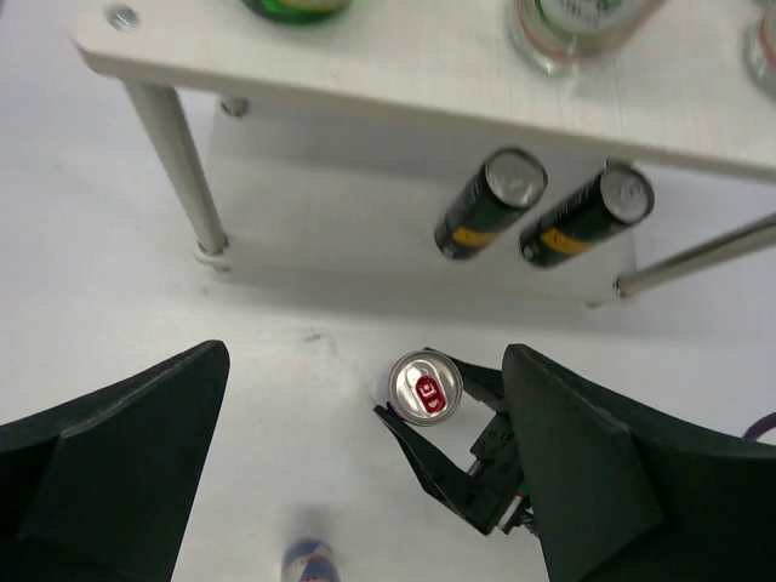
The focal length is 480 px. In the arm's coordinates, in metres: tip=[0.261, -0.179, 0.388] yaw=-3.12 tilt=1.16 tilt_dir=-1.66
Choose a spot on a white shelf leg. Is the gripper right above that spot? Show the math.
White shelf leg: pixel (158, 103)
Spot straight below the gripper: (290, 405)
Gap right in the image ≈ -0.095 m
Gap up in the image ≈ 0.141 m
Image right, in the arm's axes = (cos(yaw), sin(yaw)) = (cos(-3.12), sin(-3.12)) = (-1.000, -0.022)
Image up, in the arm's axes = (-sin(yaw), cos(yaw)) = (0.022, -1.000)
Move = gap right × image right + gap up × image up = -0.095 × (-1.000, -0.022) + 0.141 × (0.022, -1.000) = (0.098, -0.139) m
Target = tip + move = (0.261, -0.179) + (0.098, -0.139) = (0.359, -0.318) m
Length of the move = √(0.098² + (-0.139)²) = 0.170 m
Lined up (within 0.02 m)? 0.170 ≥ 0.02, so no
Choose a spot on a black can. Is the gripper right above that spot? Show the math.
Black can: pixel (511, 182)
Spot straight below the gripper: (290, 405)
Gap right in the image ≈ 0.156 m
Gap up in the image ≈ 0.173 m
Image right, in the arm's axes = (cos(yaw), sin(yaw)) = (cos(-3.12), sin(-3.12)) = (-1.000, -0.022)
Image up, in the arm's axes = (-sin(yaw), cos(yaw)) = (0.022, -1.000)
Move = gap right × image right + gap up × image up = 0.156 × (-1.000, -0.022) + 0.173 × (0.022, -1.000) = (-0.152, -0.176) m
Target = tip + move = (0.261, -0.179) + (-0.152, -0.176) = (0.109, -0.355) m
Length of the move = √((-0.152)² + (-0.176)²) = 0.233 m
Lined up (within 0.02 m)? 0.233 ≥ 0.02, so no
